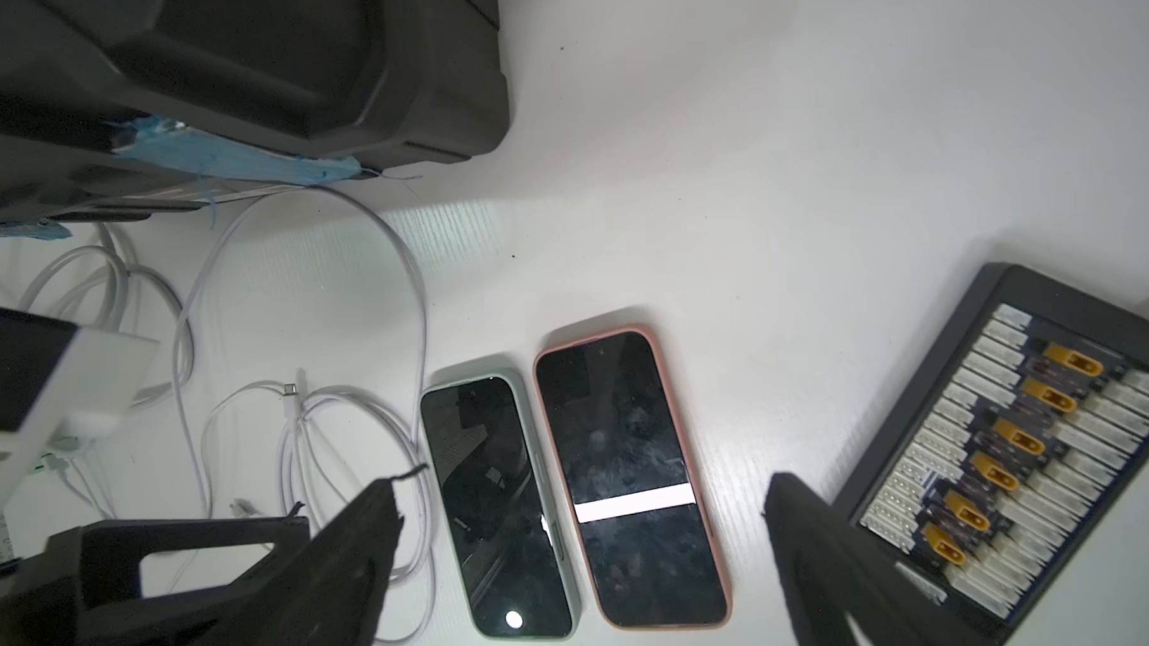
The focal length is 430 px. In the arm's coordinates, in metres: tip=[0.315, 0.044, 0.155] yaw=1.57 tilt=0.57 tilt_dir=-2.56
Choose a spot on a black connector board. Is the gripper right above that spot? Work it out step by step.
Black connector board: at (1043, 399)
Where the gripper would land: (666, 369)
Gap right in the image ~ 0.144 m
Gap up in the image ~ 0.003 m
Image right, in the arm's axes = (cos(yaw), sin(yaw)) = (cos(1.57), sin(1.57)) = (0.001, 1.000)
Image up, in the arm's axes = (-sin(yaw), cos(yaw)) = (-1.000, 0.001)
Move = gap right * image right + gap up * image up = 0.144 * (0.001, 1.000) + 0.003 * (-1.000, 0.001) = (-0.003, 0.144) m
Goal = tip + move = (0.315, 0.044) + (-0.003, 0.144) = (0.312, 0.188) m
Distance to move = sqrt((-0.003)**2 + 0.144**2) = 0.144 m
Lined up (within 0.02 m)? 0.144 >= 0.02, so no
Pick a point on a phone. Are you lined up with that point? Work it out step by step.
Phone: at (600, 379)
Where the gripper would land: (666, 369)
Gap right in the image ~ -0.036 m
Gap up in the image ~ -0.008 m
Image right, in the arm's axes = (cos(yaw), sin(yaw)) = (cos(1.57), sin(1.57)) = (0.001, 1.000)
Image up, in the arm's axes = (-sin(yaw), cos(yaw)) = (-1.000, 0.001)
Move = gap right * image right + gap up * image up = -0.036 * (0.001, 1.000) + (-0.008) * (-1.000, 0.001) = (0.008, -0.036) m
Goal = tip + move = (0.315, 0.044) + (0.008, -0.036) = (0.323, 0.008) m
Distance to move = sqrt(0.008**2 + (-0.036)**2) = 0.037 m
Lined up (within 0.02 m)? 0.037 >= 0.02, so no
